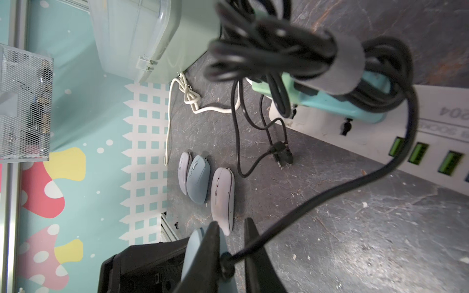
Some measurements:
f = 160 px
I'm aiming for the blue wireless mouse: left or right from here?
left
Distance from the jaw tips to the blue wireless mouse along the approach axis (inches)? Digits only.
9.2
